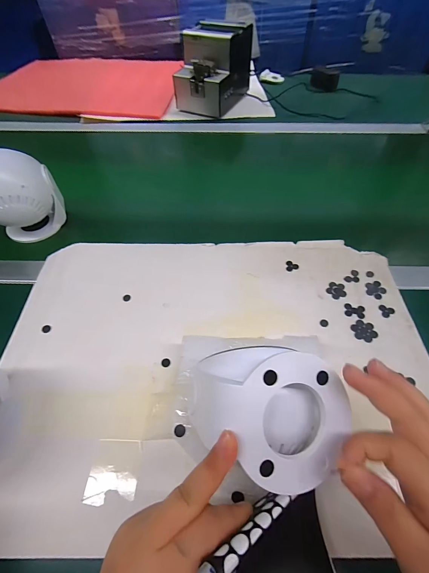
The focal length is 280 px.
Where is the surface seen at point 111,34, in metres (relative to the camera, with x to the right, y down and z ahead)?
(-0.327, -0.796, 0.881)

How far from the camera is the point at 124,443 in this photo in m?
0.27

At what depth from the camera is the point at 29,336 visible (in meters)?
0.34

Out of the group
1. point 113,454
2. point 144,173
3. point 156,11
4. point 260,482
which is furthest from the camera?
point 144,173

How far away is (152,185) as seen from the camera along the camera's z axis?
1.22 metres

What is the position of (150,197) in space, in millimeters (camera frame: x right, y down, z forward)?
(-283, -397, 1242)

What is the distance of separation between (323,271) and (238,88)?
0.59m

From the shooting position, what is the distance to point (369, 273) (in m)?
0.39

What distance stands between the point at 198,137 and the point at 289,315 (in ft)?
3.33

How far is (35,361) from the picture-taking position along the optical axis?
1.058ft

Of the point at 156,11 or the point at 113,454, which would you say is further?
the point at 156,11

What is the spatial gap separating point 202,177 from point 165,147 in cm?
19.3

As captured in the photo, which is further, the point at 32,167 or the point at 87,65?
the point at 87,65

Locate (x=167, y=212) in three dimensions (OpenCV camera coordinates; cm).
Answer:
(-21.9, -34.3, 129.3)

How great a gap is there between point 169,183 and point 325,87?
2.231ft

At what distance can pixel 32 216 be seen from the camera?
1.351 feet

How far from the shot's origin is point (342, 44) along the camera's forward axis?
90.5 cm

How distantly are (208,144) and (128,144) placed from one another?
31.9cm

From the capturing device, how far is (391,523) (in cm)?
15.1

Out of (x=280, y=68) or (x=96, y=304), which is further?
(x=280, y=68)

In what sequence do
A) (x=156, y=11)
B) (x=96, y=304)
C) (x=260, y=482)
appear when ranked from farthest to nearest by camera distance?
(x=156, y=11), (x=96, y=304), (x=260, y=482)

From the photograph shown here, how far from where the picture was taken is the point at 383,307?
1.185ft

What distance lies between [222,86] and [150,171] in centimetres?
62.1
